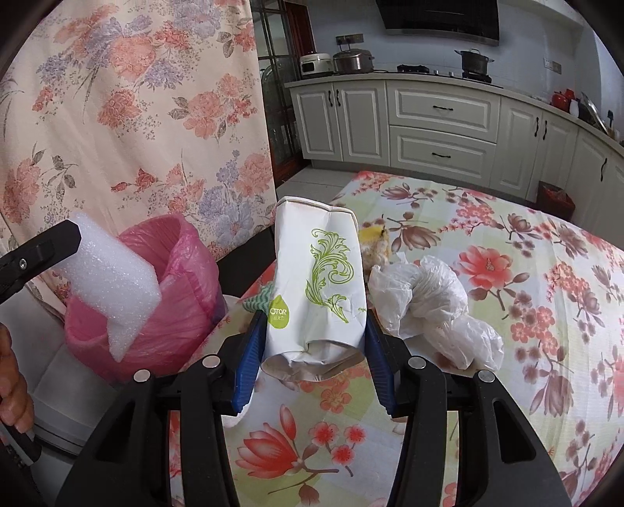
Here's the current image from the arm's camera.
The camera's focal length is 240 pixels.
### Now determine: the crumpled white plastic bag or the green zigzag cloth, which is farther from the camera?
The farther one is the green zigzag cloth.

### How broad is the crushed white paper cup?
roughly 1.7 in

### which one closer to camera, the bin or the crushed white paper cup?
The crushed white paper cup is nearer.

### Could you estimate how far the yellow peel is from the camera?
Roughly 8.9 in from the viewpoint.

